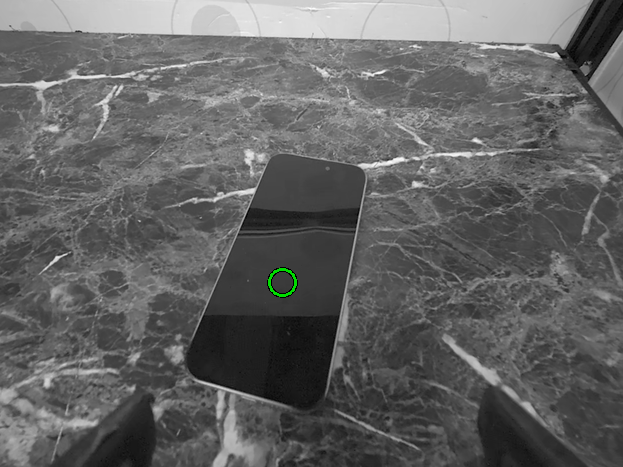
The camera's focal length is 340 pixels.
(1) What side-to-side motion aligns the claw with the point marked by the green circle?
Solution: Approximately 0.017 metres to the left.
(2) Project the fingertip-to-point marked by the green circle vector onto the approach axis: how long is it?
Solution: The point marked by the green circle is 0.091 metres ahead.
